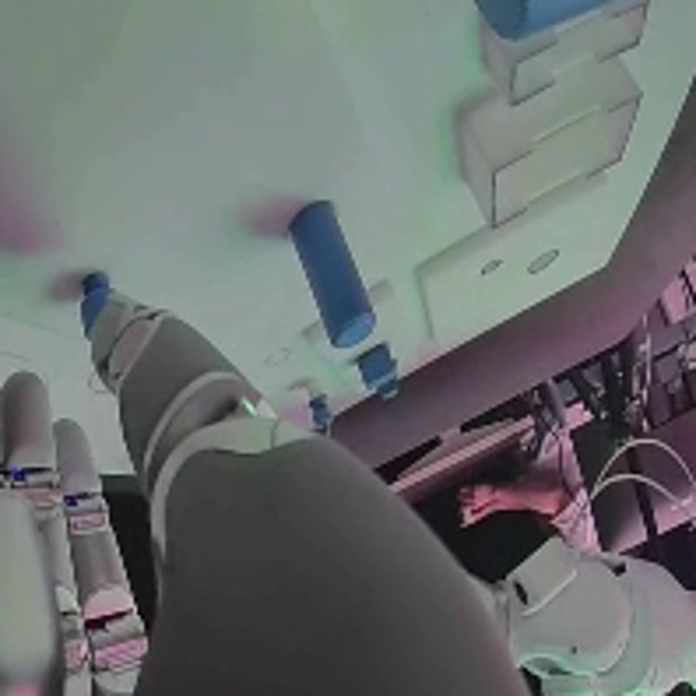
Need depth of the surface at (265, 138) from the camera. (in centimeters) 14.6 centimeters
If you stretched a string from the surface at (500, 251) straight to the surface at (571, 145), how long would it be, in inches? 3.3 inches
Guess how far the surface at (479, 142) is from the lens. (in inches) 7.1 inches
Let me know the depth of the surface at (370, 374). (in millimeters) 301 millimeters
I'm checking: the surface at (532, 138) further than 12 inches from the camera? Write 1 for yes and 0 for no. 0
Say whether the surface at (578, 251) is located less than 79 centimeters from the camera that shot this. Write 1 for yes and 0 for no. 1
